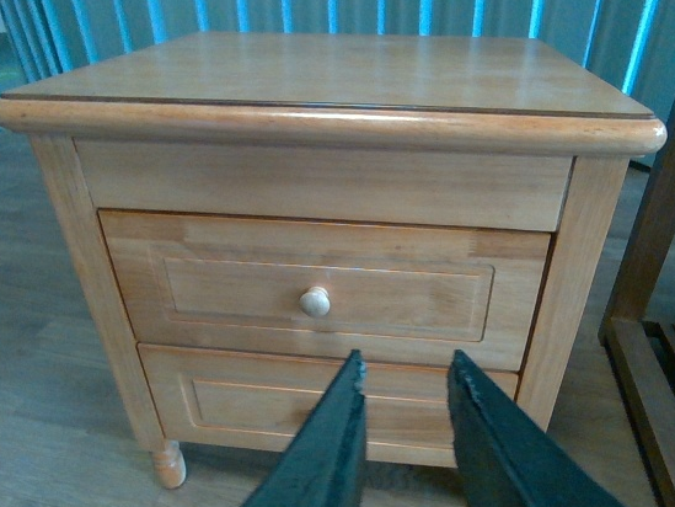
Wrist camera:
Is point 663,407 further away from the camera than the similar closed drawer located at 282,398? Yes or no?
yes
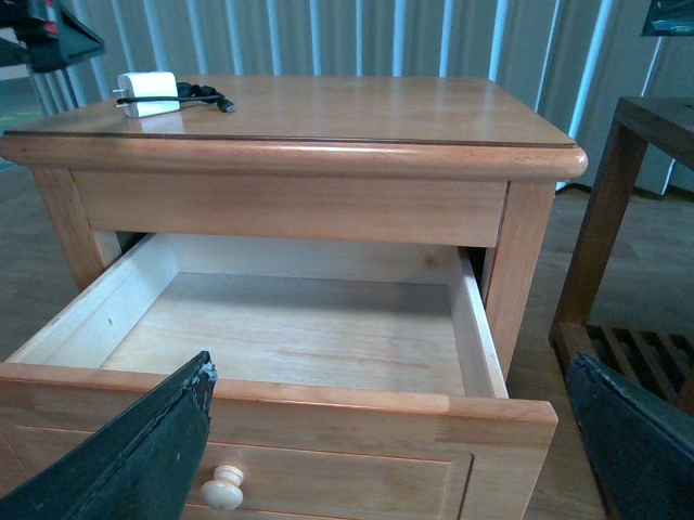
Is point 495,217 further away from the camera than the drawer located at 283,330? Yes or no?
no
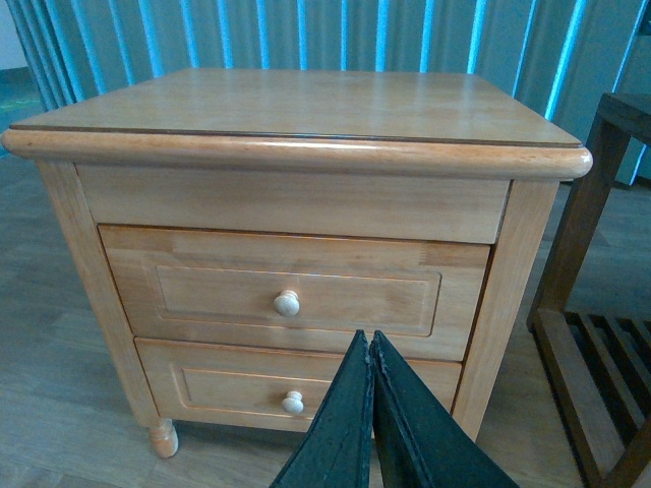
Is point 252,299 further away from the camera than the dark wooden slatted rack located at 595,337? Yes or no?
no
